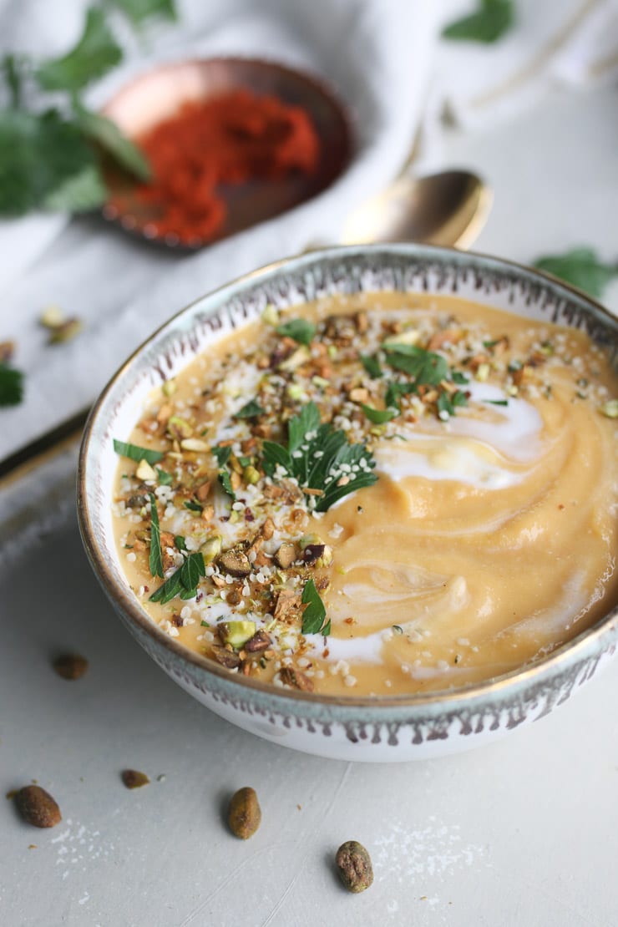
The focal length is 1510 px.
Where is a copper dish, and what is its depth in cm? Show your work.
Location: (210, 83)
Edges: (108, 174), (349, 128)
Size in pixels = sqrt((349 - 108)^2 + (174 - 128)^2) = 245 px
True size ≈ 8.9 cm
Depth = focal length * true size / size in pixels = 1510 * 8.9 / 245 = 54.9 cm
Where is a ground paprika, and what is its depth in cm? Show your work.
Location: (221, 158)
Edges: (144, 202), (303, 109)
Size in pixels = sqrt((303 - 144)^2 + (202 - 109)^2) = 184 px
True size ≈ 6.6 cm
Depth = focal length * true size / size in pixels = 1510 * 6.6 / 184 = 54.2 cm
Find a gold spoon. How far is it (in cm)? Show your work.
Location: (422, 211)
Edges: (345, 226), (491, 199)
Size in pixels = sqrt((491 - 345)^2 + (226 - 199)^2) = 148 px
True size ≈ 5.0 cm
Depth = focal length * true size / size in pixels = 1510 * 5.0 / 148 = 51.0 cm
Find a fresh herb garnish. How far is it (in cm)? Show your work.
Location: (321, 458)
Edges: (264, 441), (371, 485)
Size in pixels = sqrt((371 - 264)^2 + (485 - 441)^2) = 116 px
True size ≈ 3.0 cm
Depth = focal length * true size / size in pixels = 1510 * 3.0 / 116 = 39.1 cm
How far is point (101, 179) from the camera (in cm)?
53.3
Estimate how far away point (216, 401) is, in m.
0.412
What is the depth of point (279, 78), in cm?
55.7
